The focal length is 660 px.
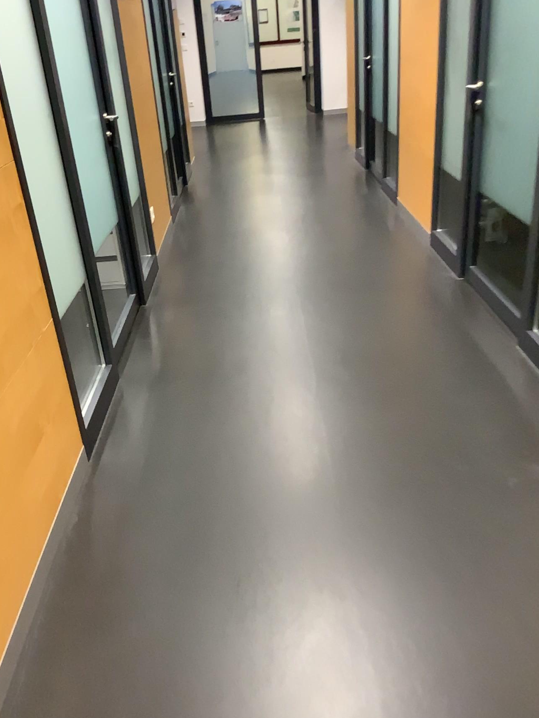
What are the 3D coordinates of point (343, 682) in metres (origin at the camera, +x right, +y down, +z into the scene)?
(0.17, 0.75, 1.54)

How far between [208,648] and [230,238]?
3.53 m

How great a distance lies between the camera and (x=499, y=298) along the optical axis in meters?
3.39

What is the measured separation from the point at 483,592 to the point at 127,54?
3480 mm

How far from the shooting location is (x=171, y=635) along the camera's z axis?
1.69 meters

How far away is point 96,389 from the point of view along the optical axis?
276 cm

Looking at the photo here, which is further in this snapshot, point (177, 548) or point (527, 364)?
point (527, 364)

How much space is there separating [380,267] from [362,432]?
1.84m

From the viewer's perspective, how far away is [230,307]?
366 cm

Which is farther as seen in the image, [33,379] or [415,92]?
[415,92]

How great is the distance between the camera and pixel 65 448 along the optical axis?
217 cm

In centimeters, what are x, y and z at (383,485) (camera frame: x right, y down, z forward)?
(37, 42, 218)

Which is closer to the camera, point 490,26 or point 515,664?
point 515,664

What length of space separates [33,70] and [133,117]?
187 centimetres

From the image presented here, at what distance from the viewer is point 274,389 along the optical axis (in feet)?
9.17

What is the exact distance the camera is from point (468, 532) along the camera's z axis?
1.95 meters

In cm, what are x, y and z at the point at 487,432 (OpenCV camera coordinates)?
(78, 26, 239)

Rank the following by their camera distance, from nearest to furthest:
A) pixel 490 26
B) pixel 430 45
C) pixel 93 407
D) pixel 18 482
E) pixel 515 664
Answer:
pixel 515 664
pixel 18 482
pixel 93 407
pixel 490 26
pixel 430 45

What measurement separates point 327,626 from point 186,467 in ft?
2.78

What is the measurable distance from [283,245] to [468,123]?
1559mm

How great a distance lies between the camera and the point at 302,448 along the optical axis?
2.40 m

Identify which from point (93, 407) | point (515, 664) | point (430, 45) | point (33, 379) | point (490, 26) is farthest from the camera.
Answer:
point (430, 45)

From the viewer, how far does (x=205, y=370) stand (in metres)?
3.00
